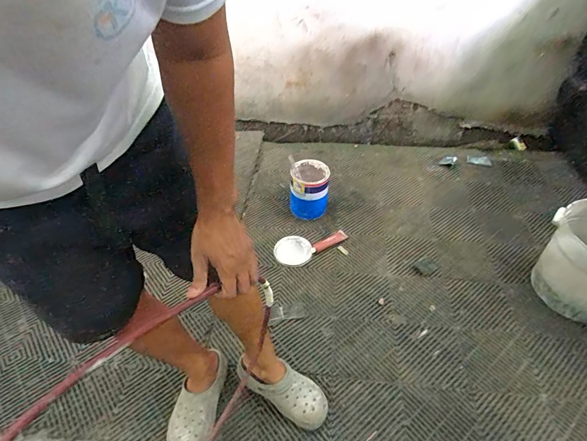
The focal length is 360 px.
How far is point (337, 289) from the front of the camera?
134.4cm

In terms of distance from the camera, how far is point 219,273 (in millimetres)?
561

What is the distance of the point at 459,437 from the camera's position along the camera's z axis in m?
1.004

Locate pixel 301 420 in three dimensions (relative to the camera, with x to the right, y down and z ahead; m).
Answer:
(0.022, 0.541, 0.975)

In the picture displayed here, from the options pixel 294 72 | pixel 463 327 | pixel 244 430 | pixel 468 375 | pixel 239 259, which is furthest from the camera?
pixel 294 72

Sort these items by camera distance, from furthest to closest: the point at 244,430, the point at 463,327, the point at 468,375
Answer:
the point at 463,327 → the point at 468,375 → the point at 244,430

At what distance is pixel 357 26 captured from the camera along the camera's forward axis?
1.752 m

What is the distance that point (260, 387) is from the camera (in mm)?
1012

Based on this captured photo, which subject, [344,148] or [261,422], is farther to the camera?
[344,148]

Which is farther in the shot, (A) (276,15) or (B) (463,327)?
(A) (276,15)

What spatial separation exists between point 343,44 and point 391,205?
0.846 metres

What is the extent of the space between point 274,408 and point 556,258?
112.6cm

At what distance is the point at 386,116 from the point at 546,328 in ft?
4.668

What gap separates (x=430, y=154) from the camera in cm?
199.9

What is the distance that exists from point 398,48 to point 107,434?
78.76 inches

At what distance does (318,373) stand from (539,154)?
1.521m

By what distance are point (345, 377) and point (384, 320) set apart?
252mm

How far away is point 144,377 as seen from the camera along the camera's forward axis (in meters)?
1.112

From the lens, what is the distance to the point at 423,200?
72.85 inches

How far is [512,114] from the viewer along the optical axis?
6.806 feet

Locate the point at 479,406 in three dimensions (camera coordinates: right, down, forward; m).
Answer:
(0.544, 0.544, 1.058)

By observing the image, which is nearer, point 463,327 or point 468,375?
point 468,375

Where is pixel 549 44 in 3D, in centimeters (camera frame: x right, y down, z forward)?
(131.1, -89.9, 184.5)
